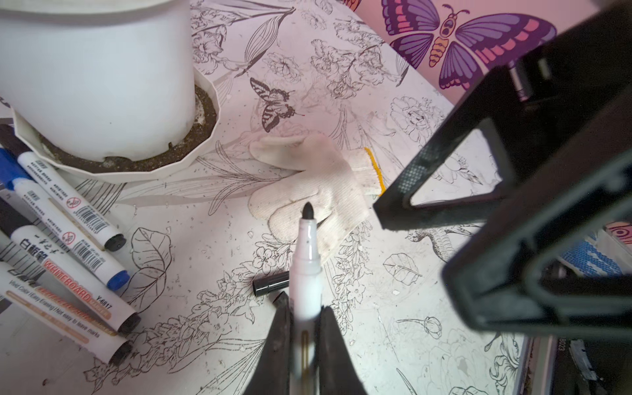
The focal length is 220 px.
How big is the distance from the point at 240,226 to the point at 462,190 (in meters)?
0.338

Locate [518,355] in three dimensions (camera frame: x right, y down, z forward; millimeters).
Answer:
(241, 169, 248)

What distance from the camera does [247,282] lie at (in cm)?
19.6

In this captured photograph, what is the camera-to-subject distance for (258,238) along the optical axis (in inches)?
8.52

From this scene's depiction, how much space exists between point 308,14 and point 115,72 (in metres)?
0.424

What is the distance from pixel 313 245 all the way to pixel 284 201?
0.499ft

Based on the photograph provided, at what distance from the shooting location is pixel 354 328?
207 mm

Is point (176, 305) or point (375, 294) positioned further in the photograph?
point (375, 294)

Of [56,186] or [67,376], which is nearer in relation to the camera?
[67,376]

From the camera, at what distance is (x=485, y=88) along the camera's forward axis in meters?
0.095

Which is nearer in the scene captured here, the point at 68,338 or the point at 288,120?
the point at 68,338

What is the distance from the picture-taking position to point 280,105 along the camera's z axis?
1.004 feet

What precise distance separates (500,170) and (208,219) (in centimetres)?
21.3

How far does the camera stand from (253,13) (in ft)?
1.267

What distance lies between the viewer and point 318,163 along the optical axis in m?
0.253

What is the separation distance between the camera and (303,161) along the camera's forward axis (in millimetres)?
256

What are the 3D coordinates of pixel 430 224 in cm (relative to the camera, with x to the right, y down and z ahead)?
(5.9, 1.4, 10.3)
